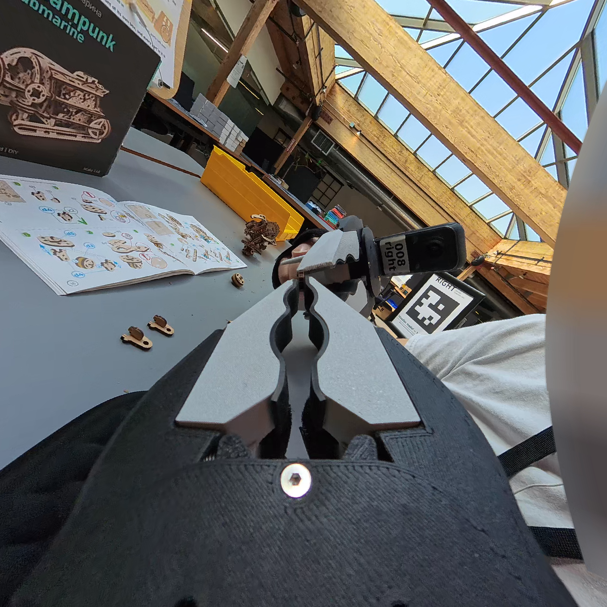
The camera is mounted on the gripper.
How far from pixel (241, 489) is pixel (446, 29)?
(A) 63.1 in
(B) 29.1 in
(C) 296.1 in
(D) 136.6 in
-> C
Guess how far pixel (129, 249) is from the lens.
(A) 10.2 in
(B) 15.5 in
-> A
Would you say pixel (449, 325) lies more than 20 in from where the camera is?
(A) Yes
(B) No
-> A
